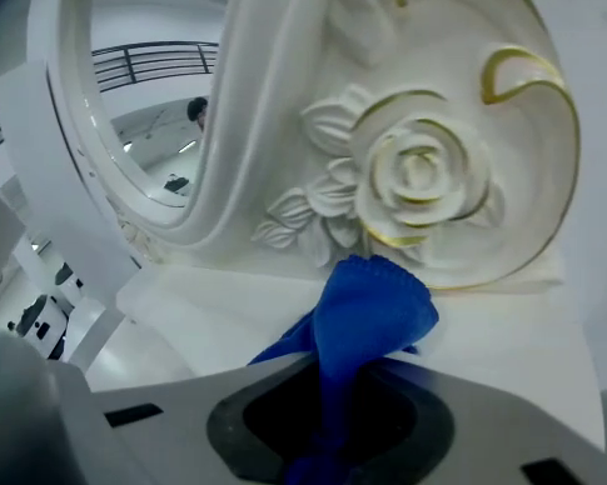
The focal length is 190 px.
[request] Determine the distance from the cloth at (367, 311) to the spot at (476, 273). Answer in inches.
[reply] about 2.9in
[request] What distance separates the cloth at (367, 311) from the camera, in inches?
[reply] about 3.4in
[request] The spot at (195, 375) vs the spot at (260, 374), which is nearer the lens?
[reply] the spot at (260, 374)
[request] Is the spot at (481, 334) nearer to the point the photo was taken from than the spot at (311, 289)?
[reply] yes
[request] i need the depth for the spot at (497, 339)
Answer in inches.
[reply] about 2.9in
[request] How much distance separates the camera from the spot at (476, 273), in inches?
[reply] about 3.3in
